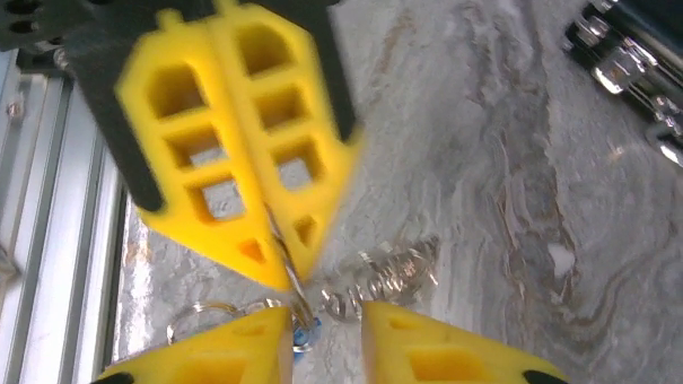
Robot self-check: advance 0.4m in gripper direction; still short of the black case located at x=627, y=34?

no

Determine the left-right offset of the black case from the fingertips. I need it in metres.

About 0.21m right.

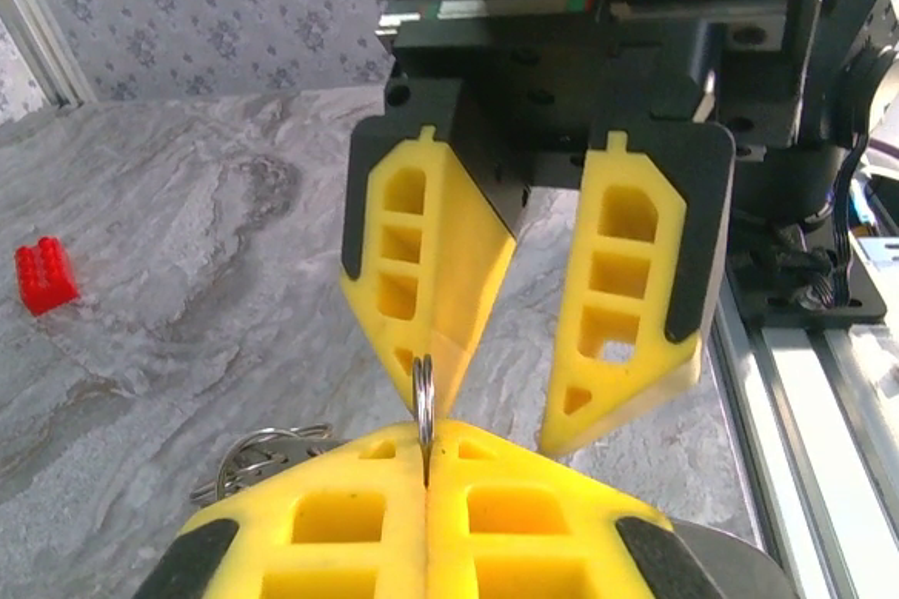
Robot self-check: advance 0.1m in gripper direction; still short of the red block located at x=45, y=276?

yes

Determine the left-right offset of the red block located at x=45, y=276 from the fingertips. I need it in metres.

About 0.27m left.

